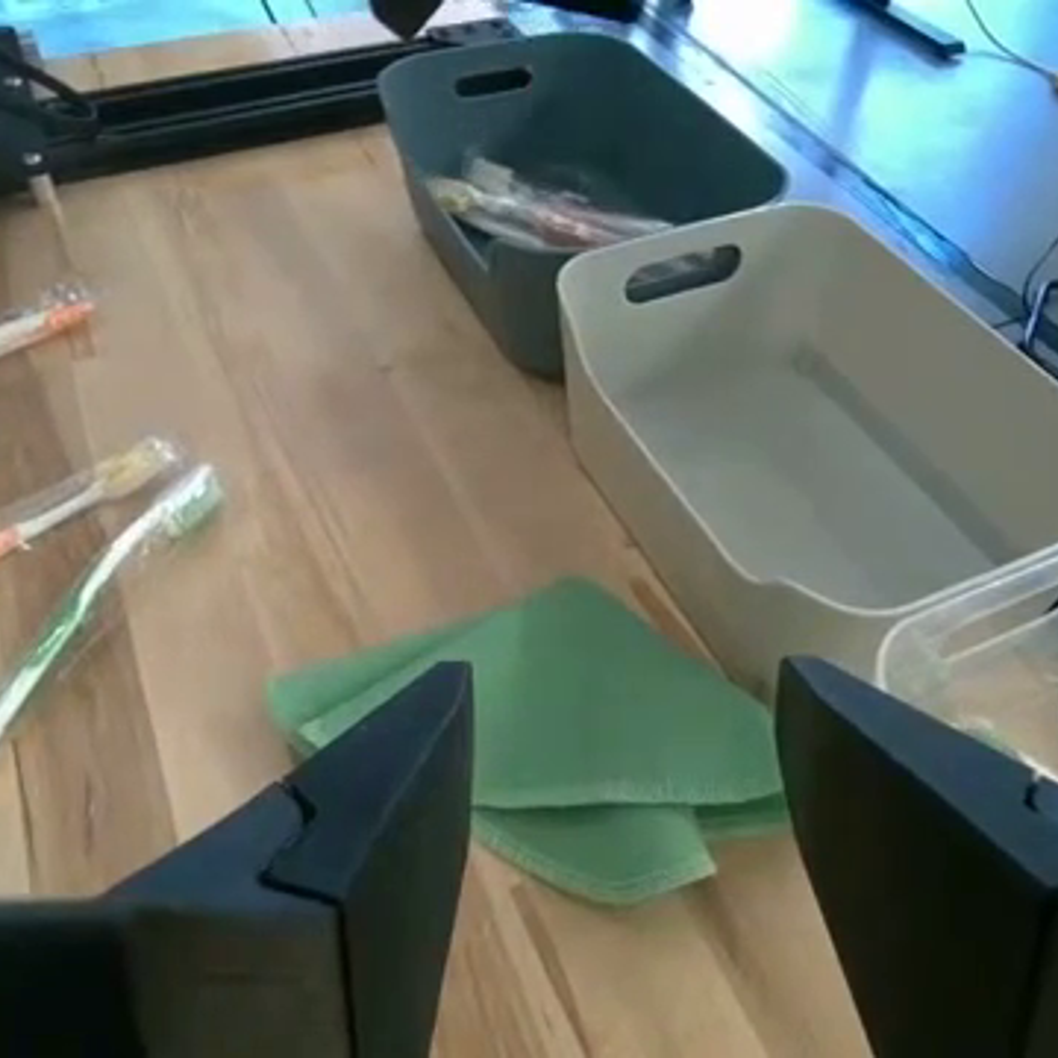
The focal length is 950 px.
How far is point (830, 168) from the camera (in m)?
2.31
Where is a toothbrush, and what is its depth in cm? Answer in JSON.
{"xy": [183, 509], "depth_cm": 37.6}
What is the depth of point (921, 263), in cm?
205.1
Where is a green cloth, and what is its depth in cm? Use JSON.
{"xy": [627, 768], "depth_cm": 29.1}
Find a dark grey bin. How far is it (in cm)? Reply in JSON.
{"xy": [553, 104], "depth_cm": 54.1}
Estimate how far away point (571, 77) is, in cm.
53.4
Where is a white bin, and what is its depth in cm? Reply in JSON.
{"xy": [836, 454], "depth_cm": 41.2}
